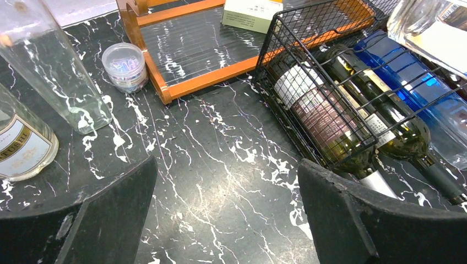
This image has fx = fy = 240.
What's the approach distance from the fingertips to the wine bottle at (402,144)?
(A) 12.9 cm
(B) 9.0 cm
A
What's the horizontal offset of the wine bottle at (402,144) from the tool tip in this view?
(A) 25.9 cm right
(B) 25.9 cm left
A
